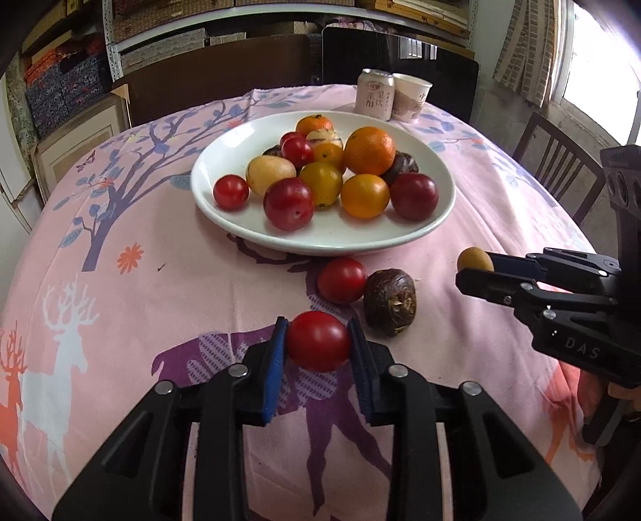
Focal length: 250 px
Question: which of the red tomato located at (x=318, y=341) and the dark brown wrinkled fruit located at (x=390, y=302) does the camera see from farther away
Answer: dark brown wrinkled fruit

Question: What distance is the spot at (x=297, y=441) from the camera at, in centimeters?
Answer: 11.1

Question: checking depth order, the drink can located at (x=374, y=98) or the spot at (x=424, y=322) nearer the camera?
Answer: spot at (x=424, y=322)

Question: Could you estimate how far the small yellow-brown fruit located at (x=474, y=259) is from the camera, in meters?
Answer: 0.136

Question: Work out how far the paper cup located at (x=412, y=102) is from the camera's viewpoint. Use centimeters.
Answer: 33.6

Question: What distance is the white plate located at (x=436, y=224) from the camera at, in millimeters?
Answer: 160

